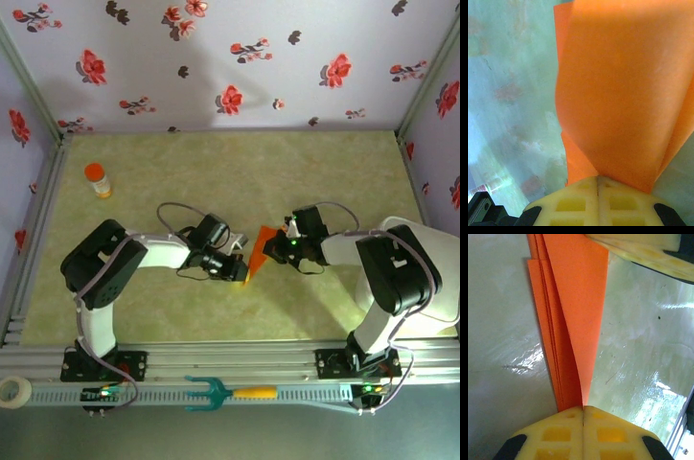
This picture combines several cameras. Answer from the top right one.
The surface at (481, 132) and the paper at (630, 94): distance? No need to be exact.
30cm
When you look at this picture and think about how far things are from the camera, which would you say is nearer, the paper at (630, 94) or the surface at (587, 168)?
the paper at (630, 94)
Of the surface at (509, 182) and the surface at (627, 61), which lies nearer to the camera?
the surface at (627, 61)
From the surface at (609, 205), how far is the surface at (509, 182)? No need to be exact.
22cm
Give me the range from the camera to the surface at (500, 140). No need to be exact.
22cm
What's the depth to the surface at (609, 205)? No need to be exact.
6cm
